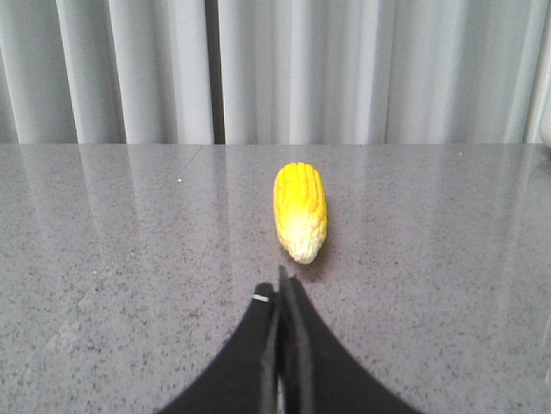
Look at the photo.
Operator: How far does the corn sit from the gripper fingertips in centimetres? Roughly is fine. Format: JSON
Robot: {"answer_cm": 26}
